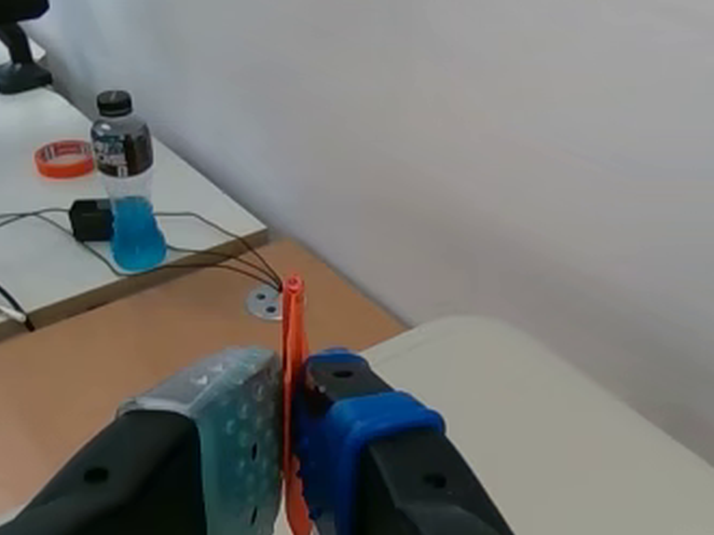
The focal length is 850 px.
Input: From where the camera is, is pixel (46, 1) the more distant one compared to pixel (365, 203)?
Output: Yes.
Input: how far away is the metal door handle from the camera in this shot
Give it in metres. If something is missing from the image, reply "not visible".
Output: not visible
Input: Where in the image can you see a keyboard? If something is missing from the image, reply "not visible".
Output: not visible
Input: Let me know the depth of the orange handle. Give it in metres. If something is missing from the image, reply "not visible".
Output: 0.13 m.
